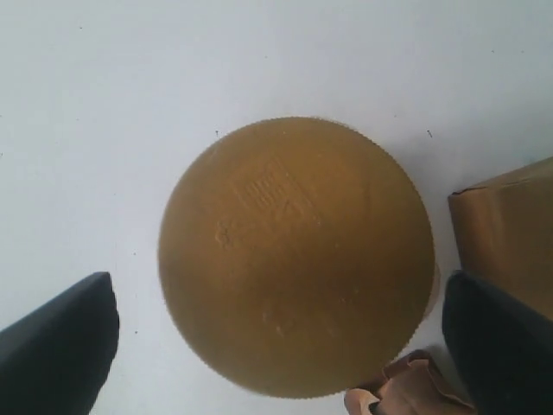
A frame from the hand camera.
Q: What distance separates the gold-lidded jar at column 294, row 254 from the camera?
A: Its depth is about 5.5 in.
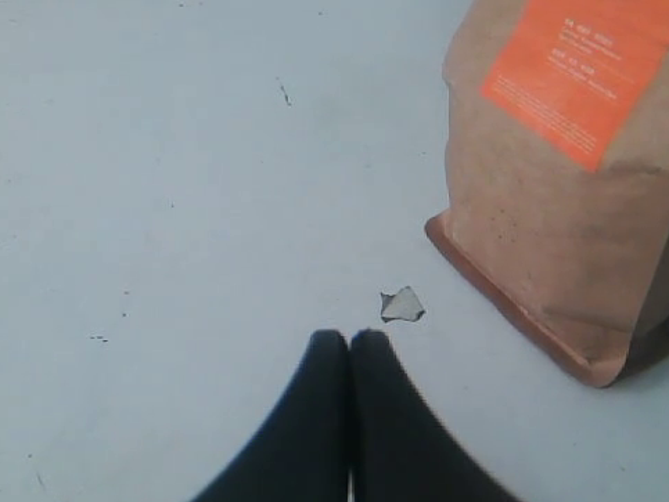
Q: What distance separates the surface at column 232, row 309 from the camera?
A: Its depth is about 13.2 in.
